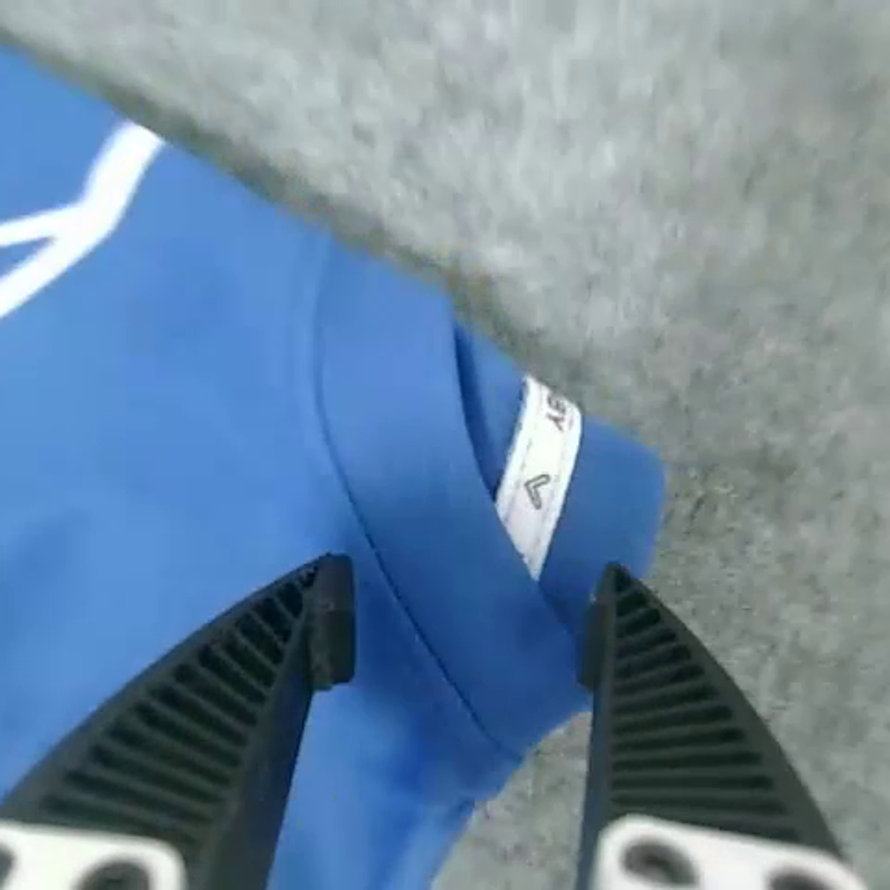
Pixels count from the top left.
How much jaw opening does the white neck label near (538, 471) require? 1.1 centimeters
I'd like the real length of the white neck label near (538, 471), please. 2.6 centimeters
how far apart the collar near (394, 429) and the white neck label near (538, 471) 2.5 centimeters
